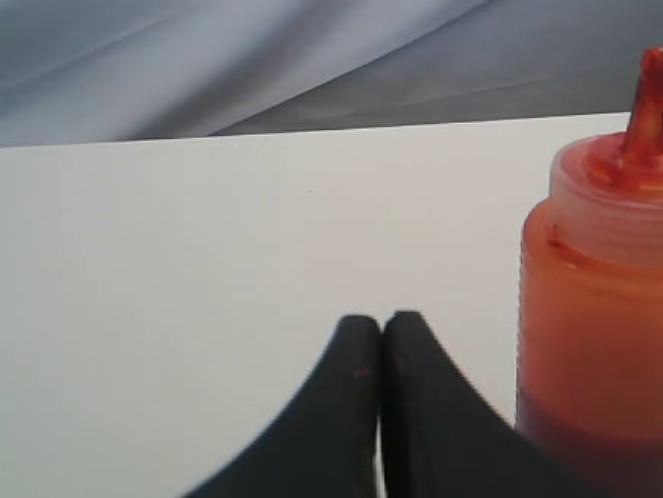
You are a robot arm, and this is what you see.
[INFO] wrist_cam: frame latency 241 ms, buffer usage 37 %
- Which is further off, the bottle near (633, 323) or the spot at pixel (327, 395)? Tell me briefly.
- Probably the bottle near (633, 323).
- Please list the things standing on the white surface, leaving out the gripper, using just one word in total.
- Bottle
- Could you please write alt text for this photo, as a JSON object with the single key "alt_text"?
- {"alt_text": "A red squeeze bottle on a white surface, with dark gripper fingers in front and grey fabric behind."}
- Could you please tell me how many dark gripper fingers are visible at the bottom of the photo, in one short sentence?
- There are two dark gripper fingers.
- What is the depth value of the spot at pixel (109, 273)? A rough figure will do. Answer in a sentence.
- The spot at pixel (109, 273) sits about 50 centimetres away.
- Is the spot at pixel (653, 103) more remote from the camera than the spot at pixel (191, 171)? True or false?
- false
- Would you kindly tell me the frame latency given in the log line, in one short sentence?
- The frame latency is 241 ms.
